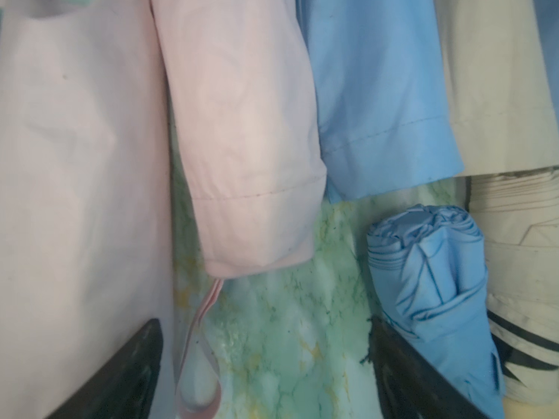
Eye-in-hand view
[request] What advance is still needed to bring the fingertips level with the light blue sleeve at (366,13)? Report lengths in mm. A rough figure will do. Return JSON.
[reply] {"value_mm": 77}
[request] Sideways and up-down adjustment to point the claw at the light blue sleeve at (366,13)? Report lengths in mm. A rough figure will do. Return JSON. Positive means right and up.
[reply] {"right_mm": 50, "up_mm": 105}
